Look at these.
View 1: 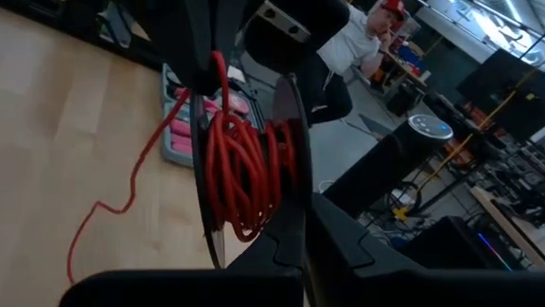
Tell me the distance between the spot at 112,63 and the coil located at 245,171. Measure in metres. About 0.540 m
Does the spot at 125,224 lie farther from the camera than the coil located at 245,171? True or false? True
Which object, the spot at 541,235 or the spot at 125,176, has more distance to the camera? The spot at 541,235
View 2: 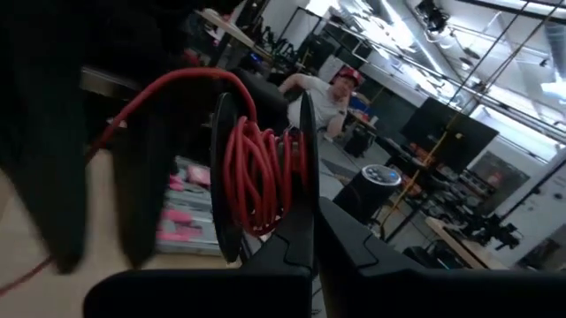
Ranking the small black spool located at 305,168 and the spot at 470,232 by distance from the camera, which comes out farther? The spot at 470,232
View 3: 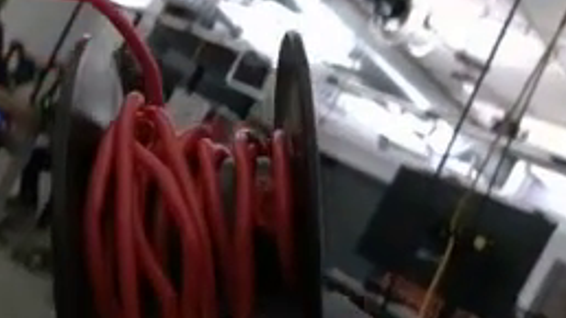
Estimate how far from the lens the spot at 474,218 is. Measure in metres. About 2.474 m
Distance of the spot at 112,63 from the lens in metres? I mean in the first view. About 0.543 m
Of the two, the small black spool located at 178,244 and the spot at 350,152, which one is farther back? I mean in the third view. The spot at 350,152
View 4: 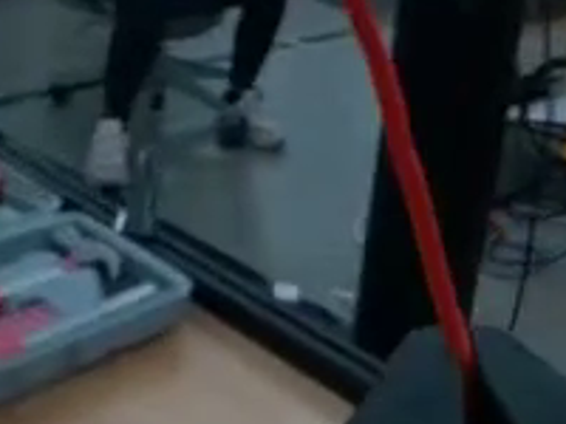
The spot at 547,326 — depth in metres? About 1.972 m
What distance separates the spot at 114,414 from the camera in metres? About 0.459 m
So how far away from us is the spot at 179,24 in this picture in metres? About 2.582 m
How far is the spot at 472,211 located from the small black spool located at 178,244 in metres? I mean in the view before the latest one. About 2.469 m
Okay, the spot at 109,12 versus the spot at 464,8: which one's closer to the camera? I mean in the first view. The spot at 109,12
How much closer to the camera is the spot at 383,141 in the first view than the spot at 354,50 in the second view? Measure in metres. 4.345 m
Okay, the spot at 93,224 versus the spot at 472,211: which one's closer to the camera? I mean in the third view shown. The spot at 93,224
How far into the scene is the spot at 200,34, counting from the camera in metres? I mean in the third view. About 5.495 m
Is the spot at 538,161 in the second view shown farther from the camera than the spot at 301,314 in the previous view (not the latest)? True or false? True
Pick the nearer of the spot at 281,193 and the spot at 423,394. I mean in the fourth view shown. The spot at 423,394
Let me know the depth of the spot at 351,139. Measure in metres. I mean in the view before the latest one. About 5.400 m
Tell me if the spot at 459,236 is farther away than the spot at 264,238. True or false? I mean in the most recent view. False
